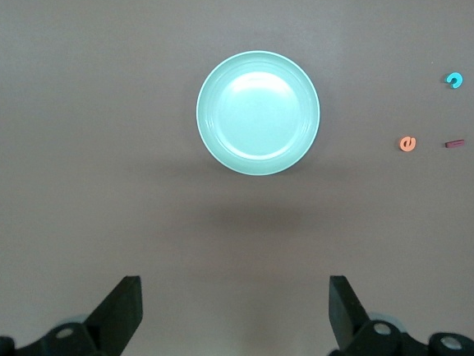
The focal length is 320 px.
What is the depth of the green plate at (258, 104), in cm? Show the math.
Physical size ≈ 19.6 cm
Edge pixels: (257, 51), (257, 174)
Size in pixels = 174 − 51 = 123 px
Depth = focal length × physical size / size in pixels = 320 × 19.6 / 123 = 51.0 cm
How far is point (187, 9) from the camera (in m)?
0.50
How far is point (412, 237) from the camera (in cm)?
56.8
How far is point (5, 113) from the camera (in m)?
0.55
